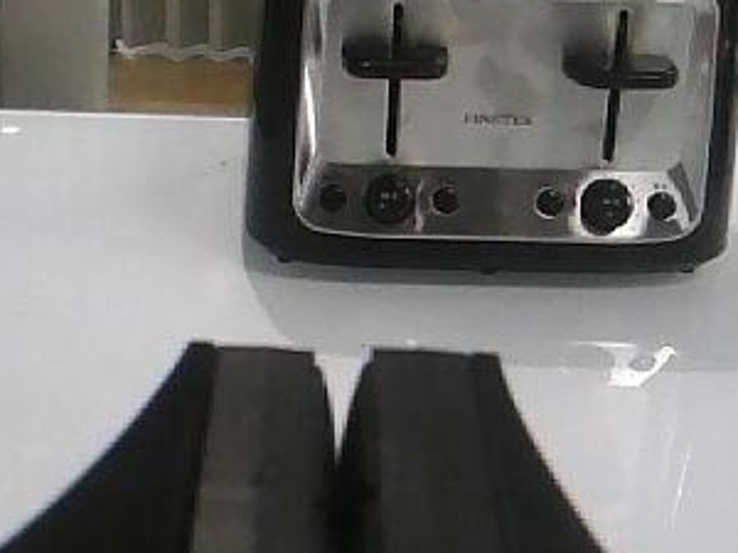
- Looking at this photo, what's the depth of point (x=380, y=264)?
1) 186 millimeters
2) 1202 millimeters
3) 646 millimeters
4) 347 millimeters
- 3)
- Q: distance between point (x=323, y=362) and point (x=303, y=192)?
1) 229 millimeters
2) 110 millimeters
- 2)
- camera to point (x=271, y=340) distance pls
1) 303 millimeters
2) 583 millimeters
- 2)
